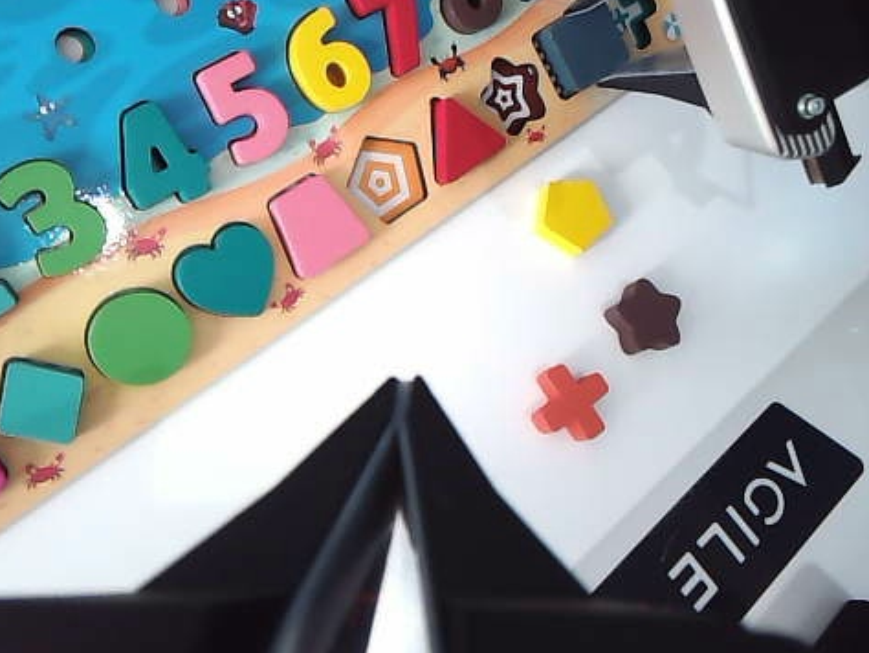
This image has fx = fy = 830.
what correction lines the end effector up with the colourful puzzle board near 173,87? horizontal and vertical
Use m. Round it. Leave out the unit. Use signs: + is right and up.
(-0.10, 0.00)
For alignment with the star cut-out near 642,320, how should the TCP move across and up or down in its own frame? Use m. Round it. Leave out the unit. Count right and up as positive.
(0.08, -0.10)
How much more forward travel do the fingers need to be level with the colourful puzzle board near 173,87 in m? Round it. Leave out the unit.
0.19
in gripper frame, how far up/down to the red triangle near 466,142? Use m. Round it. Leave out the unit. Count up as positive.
-0.03
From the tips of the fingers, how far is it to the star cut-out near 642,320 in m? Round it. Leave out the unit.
0.25
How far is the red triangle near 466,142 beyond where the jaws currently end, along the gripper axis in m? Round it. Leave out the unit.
0.23
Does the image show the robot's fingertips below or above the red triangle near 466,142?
below
